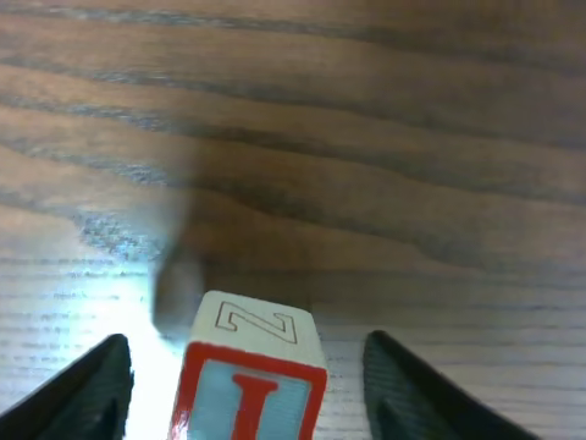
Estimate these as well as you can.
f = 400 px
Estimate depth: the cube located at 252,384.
3.1 inches from the camera.
